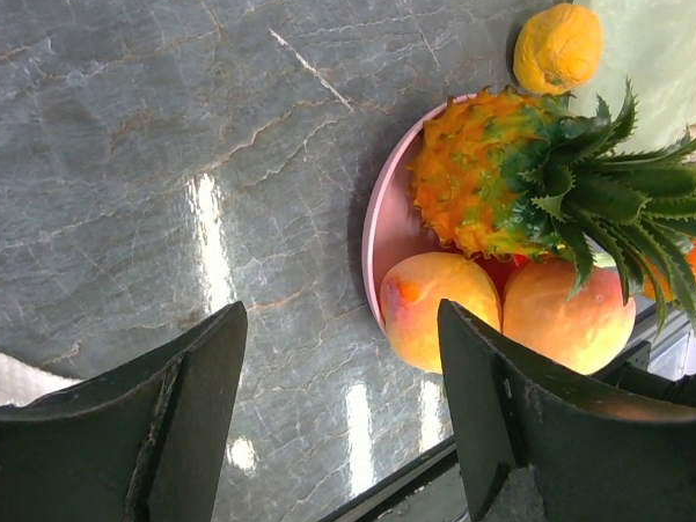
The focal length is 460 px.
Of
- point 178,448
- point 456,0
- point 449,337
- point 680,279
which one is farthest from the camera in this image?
point 456,0

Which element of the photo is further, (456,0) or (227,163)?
(456,0)

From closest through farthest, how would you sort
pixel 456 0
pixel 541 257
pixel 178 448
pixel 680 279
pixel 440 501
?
pixel 178 448 < pixel 680 279 < pixel 541 257 < pixel 456 0 < pixel 440 501

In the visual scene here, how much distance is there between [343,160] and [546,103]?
11.8 cm

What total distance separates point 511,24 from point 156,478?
0.39 metres

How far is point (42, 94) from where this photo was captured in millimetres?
185

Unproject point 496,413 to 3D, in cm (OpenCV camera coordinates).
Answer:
(3.0, 3.1, 9.3)

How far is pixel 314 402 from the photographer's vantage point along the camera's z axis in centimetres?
31.0

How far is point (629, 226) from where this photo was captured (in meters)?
0.20

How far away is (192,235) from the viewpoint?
0.23m

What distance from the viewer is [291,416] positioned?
0.985 feet

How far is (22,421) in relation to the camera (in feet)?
0.15

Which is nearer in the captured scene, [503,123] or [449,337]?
[449,337]

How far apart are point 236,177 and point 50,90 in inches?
3.54

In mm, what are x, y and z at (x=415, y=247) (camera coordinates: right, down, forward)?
(48, -10, 329)

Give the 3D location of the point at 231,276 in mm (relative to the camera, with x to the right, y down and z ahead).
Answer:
(-65, 8, 253)

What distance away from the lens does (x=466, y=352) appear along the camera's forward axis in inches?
4.56

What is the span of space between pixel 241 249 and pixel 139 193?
61 mm

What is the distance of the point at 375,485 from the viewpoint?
0.37 meters

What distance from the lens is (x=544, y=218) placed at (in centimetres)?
22.2

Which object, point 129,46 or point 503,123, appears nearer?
point 129,46

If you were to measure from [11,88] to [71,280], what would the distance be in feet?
0.27

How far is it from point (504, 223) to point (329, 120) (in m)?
0.12
